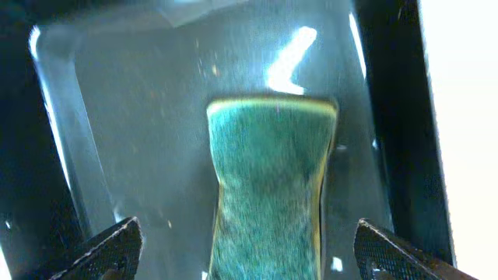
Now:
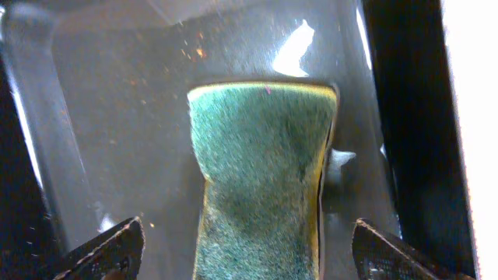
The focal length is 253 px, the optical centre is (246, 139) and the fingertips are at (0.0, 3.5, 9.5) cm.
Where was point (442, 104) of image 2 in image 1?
[425, 116]
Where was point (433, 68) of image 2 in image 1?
[416, 86]
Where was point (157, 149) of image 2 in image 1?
[175, 156]
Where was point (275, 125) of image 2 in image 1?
[283, 139]
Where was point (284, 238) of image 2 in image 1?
[290, 236]
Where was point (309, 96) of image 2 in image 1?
[312, 114]
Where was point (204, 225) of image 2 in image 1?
[220, 225]
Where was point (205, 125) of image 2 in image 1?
[222, 138]
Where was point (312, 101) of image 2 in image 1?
[315, 118]
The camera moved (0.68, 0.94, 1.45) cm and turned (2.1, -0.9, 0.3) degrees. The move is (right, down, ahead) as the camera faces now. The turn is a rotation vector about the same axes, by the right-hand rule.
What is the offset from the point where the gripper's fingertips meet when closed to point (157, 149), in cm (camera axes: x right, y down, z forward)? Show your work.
In image 1: (175, 156)
Lens distortion: small
Without the rotation = (175, 156) rotated by (-2.1, 0.9, -0.3) degrees = (179, 166)
Shift in x = 179 - 157 = 22 px
Pixels from centre = 179 - 246 = -67 px
Depth = (focal length × move right - pixels from centre × move ahead) / shift = (253 × 0.68 - (-67) × 1.45) / 22 = (172.04 - (-97.15)) / 22 = 269.19 / 22 = 12.2 cm
Right of the camera = (x - centre x) × depth / focal length = (157 - 246) × 12.2 / 253 = -4.3 cm
Down from the camera = (y - centre y) × depth / focal length = (149 - 139) × 12.2 / 253 = 0.5 cm
From the fingertips = (right, down, depth) - fingertips = (-4.3, 0.5, 12.2) - (0.0, 3.5, 9.5) = (-4.3, -3.0, 2.7) cm
Would the fingertips close on that exact spot? no
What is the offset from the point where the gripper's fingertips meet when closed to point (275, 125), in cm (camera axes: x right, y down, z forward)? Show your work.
In image 1: (283, 139)
Lens distortion: small
Without the rotation = (283, 139) rotated by (-2.1, 0.9, -0.3) degrees = (287, 148)
Shift in y = 148 - 125 = 23 px
Pixels from centre = 148 - 139 = 9 px
Depth = (focal length × move down - pixels from centre × move ahead) / shift = (253 × 0.94 - 9 × 1.45) / 23 = (237.82 - 13.05) / 23 = 224.77 / 23 = 9.8 cm
Right of the camera = (x - centre x) × depth / focal length = (275 - 246) × 9.8 / 253 = 1.1 cm
Down from the camera = (y - centre y) × depth / focal length = (125 - 139) × 9.8 / 253 = -0.5 cm
From the fingertips = (right, down, depth) - fingertips = (1.1, -0.5, 9.8) - (0.0, 3.5, 9.5) = (1.1, -4.0, 0.3) cm
Would the fingertips close on that exact spot? no
